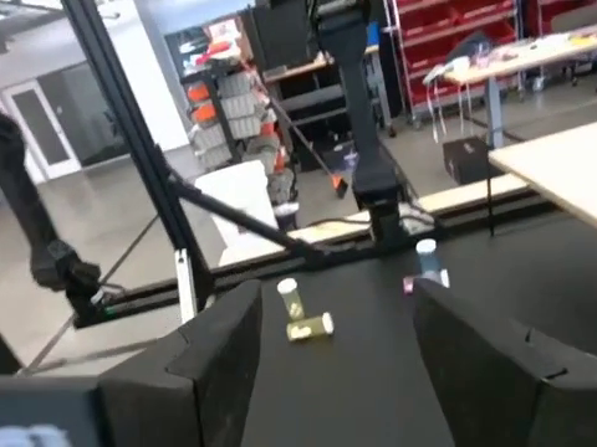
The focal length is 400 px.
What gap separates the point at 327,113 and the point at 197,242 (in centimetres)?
370.4

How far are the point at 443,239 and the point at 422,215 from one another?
64 mm

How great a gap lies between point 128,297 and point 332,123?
3.782 metres

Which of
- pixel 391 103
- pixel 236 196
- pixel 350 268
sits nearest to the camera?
pixel 350 268

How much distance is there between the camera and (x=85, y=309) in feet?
2.503

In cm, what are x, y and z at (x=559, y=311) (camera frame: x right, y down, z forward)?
(31.9, 10.7, 48.7)

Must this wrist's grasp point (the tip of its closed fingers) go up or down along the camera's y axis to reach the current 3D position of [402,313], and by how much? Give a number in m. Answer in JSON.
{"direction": "down", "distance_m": 0.107}

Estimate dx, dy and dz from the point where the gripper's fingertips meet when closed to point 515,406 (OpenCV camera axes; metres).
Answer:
(0.024, 0.010, -0.046)

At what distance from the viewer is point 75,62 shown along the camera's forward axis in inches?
173.09

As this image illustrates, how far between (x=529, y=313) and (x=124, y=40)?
499.3 cm

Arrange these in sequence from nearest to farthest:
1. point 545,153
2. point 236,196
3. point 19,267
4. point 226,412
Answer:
point 226,412, point 545,153, point 236,196, point 19,267

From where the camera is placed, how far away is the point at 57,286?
2.402 ft

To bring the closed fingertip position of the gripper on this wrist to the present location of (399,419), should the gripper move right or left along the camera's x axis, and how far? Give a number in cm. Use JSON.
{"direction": "right", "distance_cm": 9.6}

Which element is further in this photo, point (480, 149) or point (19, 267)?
point (19, 267)

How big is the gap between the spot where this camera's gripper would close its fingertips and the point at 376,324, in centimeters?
47.5

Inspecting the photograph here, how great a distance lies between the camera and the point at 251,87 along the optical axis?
2681 millimetres

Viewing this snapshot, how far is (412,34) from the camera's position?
13.101ft

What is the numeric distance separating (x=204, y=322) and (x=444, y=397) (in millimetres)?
54

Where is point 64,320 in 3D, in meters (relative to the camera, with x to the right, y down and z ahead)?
(-1.535, 0.639, 2.603)

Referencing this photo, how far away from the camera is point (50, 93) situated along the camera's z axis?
437.3 centimetres

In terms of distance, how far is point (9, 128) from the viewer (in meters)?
0.654

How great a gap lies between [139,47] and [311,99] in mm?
2042

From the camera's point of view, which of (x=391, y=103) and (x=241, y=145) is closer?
(x=241, y=145)

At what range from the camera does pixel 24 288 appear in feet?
10.677

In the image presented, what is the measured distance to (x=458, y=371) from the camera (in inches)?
3.19

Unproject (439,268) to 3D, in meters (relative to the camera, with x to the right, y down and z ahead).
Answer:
(0.222, 0.071, 0.630)

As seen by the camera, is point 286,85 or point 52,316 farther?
point 286,85
